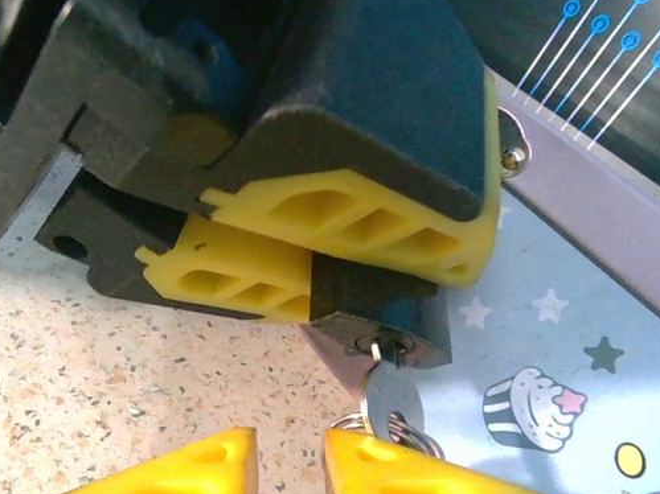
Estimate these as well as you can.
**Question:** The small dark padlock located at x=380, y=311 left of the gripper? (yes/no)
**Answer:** no

